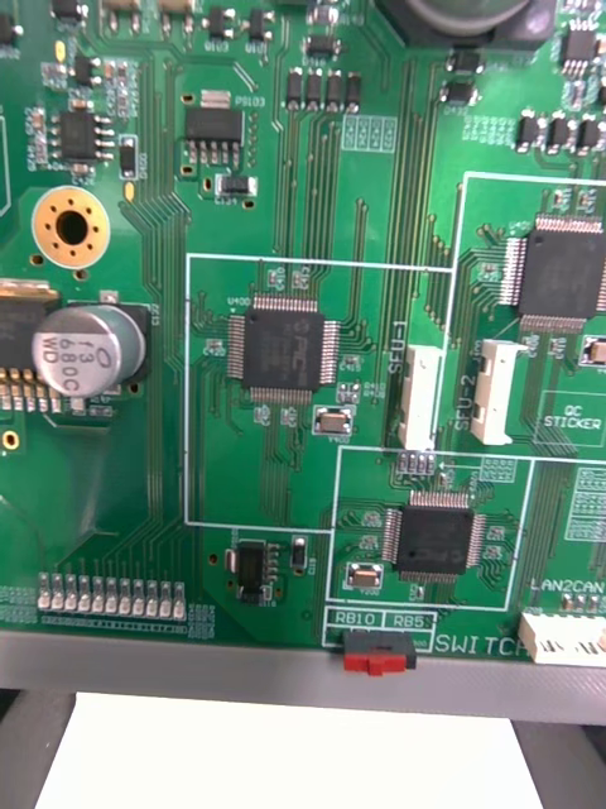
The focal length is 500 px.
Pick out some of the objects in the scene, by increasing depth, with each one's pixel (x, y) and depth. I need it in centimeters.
- silver cylindrical capacitor: [461, 18]; 5.0 cm
- silver cylindrical capacitor: [85, 352]; 5.3 cm
- black square microchip: [216, 25]; 5.4 cm
- black square microchip: [578, 44]; 5.4 cm
- black square microchip: [82, 68]; 5.5 cm
- black square microchip: [207, 125]; 5.6 cm
- black square microchip: [77, 129]; 5.7 cm
- black square microchip: [562, 273]; 6.0 cm
- white plastic connector: [494, 386]; 6.0 cm
- white plastic connector: [414, 432]; 6.0 cm
- green circuit board: [303, 309]; 6.1 cm
- black square microchip: [283, 349]; 6.2 cm
- black square microchip: [436, 541]; 6.8 cm
- red slide switch: [371, 652]; 6.8 cm
- white plastic connector: [548, 638]; 6.9 cm
- black square microchip: [250, 554]; 6.9 cm

